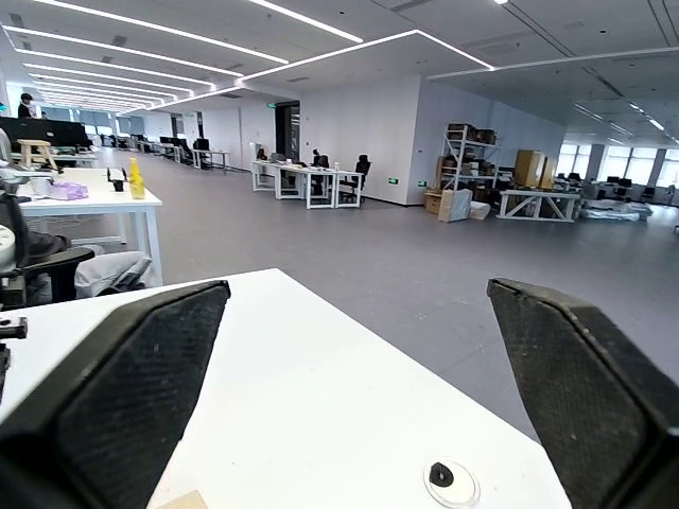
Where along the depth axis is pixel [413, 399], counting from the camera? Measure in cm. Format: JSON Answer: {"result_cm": 44.2}
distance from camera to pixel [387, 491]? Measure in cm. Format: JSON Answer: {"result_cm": 32.0}
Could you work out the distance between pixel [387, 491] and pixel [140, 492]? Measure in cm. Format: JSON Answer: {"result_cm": 32.0}
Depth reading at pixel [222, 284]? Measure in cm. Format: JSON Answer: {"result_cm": 9.9}
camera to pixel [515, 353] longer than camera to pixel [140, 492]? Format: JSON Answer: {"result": true}
